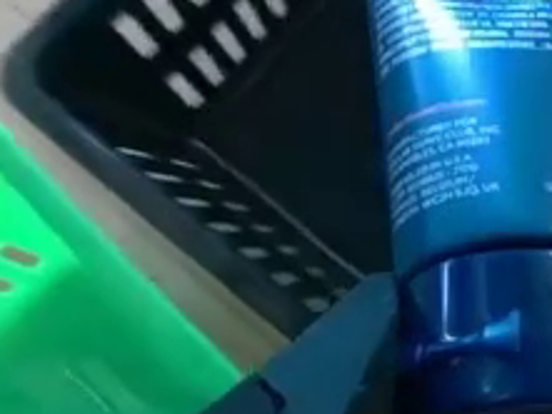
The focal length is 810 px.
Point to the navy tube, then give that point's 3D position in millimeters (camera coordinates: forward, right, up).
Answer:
(488, 88), at (102, 28, 16)

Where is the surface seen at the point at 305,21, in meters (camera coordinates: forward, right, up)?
(0.185, 0.007, 0.043)

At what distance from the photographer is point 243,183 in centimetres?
18.0

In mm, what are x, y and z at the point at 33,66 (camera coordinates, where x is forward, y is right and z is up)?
(138, -38, 23)

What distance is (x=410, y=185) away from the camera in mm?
103

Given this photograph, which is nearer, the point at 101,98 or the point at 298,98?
the point at 101,98

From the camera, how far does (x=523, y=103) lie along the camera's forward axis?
100 millimetres

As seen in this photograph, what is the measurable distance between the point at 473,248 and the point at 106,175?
0.065m

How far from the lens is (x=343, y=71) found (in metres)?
0.184

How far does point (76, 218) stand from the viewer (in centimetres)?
13.1

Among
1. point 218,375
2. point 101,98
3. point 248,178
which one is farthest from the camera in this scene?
point 248,178

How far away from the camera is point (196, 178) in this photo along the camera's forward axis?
157mm

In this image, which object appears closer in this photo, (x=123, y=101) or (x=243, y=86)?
(x=123, y=101)

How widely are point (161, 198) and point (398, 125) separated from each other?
43 millimetres

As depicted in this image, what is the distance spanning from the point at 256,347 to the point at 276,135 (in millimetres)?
46

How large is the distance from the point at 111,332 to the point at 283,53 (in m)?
0.070

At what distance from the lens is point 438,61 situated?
10.7cm

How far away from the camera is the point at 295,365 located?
78 millimetres
